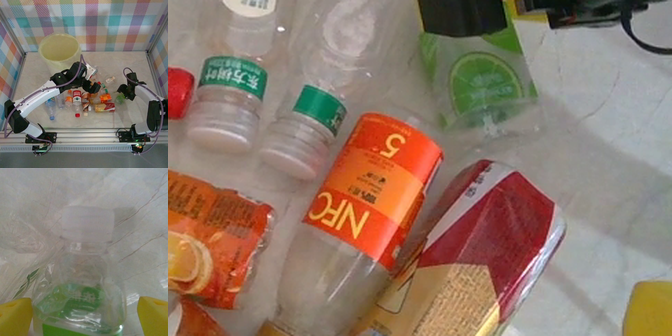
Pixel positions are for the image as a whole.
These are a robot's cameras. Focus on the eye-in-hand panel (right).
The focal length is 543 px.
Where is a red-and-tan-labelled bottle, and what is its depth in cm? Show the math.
Position in the image: (467, 285)
Edge pixels: (415, 257), (509, 319)
Apparent size = sqrt((509 - 415)^2 + (319 - 257)^2) = 113 px
Actual size ≈ 5.9 cm
Distance from the camera = focal length * actual size / apparent size = 543 * 5.9 / 113 = 28.4 cm
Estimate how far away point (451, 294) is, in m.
0.281
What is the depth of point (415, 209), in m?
0.305
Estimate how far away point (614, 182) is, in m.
0.399
